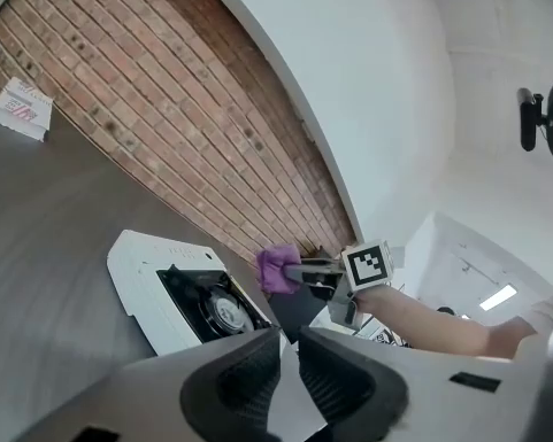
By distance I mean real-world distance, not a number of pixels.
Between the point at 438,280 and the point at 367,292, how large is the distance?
4294mm

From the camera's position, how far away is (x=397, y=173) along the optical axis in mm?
1025

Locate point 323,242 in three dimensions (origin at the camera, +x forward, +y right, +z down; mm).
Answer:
(1205, 336, 152)

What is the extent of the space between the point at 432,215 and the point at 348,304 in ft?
5.096

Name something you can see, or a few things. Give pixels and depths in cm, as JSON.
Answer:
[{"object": "stove", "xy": [146, 277], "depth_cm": 20.2}, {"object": "cloth", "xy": [279, 268], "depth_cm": 33.2}]

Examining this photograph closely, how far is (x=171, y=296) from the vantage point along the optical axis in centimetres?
21.0

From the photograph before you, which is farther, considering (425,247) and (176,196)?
(425,247)

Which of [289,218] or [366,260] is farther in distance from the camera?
[289,218]

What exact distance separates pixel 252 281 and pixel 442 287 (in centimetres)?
431.9

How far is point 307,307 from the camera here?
3.512 feet

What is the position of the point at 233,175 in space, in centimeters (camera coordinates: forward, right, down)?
(74.8, -18.4, -20.1)

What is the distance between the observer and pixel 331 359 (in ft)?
0.221

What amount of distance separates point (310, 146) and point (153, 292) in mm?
874

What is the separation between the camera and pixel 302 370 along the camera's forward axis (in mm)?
89

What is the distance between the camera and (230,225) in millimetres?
834

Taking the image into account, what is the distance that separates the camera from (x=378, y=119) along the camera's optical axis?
2.550 feet

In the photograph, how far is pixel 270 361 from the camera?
0.282ft

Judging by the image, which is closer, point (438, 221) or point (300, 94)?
point (300, 94)
